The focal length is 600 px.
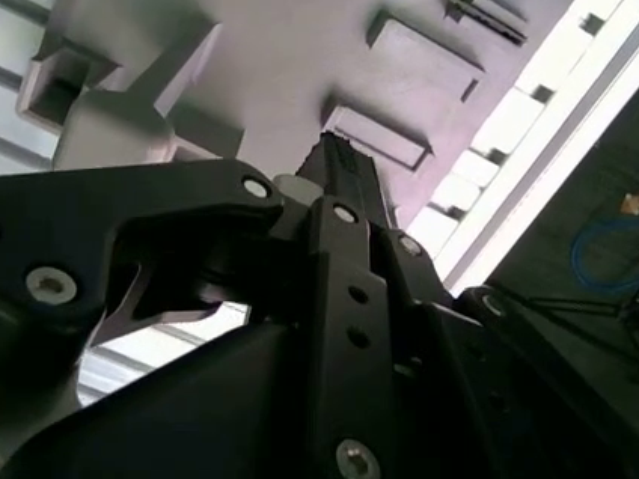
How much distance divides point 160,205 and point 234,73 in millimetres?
211

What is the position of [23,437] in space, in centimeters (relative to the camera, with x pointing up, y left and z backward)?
(-2.3, 3.4, -6.8)

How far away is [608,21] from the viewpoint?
289 millimetres

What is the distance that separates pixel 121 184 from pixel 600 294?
145.6 centimetres

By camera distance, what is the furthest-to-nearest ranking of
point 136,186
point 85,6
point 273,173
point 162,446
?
point 273,173 > point 85,6 > point 136,186 > point 162,446

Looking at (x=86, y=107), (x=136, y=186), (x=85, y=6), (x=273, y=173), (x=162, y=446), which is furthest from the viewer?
(x=273, y=173)

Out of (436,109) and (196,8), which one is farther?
(436,109)

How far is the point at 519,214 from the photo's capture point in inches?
13.62

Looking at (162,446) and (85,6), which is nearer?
(162,446)

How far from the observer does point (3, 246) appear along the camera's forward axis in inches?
2.98

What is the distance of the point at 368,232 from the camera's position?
0.125 metres

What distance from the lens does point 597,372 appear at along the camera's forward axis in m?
1.465

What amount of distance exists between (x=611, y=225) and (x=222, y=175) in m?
1.333

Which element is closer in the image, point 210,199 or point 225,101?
point 210,199

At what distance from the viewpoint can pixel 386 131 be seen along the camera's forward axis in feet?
0.990

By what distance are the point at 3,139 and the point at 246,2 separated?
0.157 metres

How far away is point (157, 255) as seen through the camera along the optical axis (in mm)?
105

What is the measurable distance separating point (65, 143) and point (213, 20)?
14.1 cm

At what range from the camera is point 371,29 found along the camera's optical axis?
28.4cm

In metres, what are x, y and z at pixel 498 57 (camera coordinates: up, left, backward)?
(0.089, -0.087, -0.291)

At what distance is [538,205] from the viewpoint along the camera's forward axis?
343mm

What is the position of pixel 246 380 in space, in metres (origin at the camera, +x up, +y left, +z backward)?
(-0.019, 0.010, -0.080)

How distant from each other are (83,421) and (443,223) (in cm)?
30.2
